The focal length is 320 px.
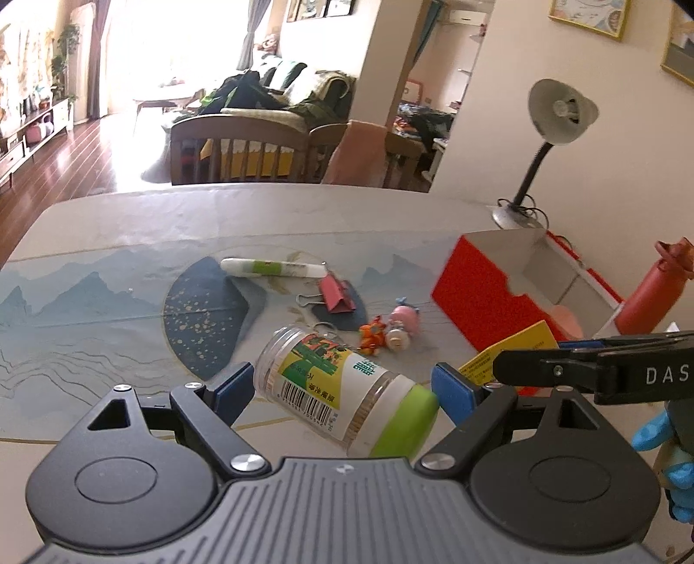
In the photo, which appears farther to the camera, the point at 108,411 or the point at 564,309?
the point at 564,309

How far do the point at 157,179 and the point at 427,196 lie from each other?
2.090 metres

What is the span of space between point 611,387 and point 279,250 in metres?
0.425

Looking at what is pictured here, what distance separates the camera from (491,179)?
41.31 inches

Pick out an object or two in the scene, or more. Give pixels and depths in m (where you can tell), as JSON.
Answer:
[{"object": "red bottle", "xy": [655, 291]}, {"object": "desk lamp", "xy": [560, 113], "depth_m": 0.472}, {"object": "yellow box", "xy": [522, 340], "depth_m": 0.184}, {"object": "clear toothpick jar", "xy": [347, 386]}]

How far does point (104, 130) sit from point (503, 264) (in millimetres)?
4180

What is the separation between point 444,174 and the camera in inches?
49.56

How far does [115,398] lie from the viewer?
78 millimetres

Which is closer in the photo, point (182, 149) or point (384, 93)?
point (182, 149)

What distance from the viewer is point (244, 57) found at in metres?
3.372

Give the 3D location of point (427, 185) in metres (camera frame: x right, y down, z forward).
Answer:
(0.813, -0.999, 2.937)

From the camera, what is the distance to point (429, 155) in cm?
320.7

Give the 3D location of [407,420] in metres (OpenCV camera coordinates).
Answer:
(0.025, 0.049, 0.115)

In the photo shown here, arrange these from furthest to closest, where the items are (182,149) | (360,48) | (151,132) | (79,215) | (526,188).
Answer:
(151,132)
(360,48)
(182,149)
(526,188)
(79,215)

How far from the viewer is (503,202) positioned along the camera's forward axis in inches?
39.90

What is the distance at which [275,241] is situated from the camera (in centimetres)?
47.0

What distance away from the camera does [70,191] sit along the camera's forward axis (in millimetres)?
1722

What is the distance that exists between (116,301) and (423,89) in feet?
17.459
